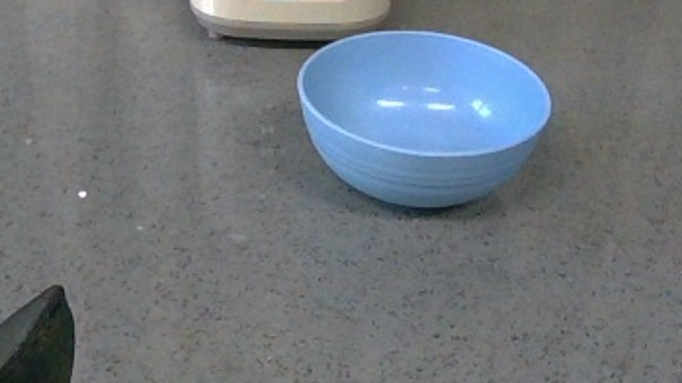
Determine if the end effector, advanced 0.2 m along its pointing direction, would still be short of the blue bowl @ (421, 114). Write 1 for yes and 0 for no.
1
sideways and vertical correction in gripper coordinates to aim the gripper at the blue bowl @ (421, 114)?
0.056 m right and 0.155 m down
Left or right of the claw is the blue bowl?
right
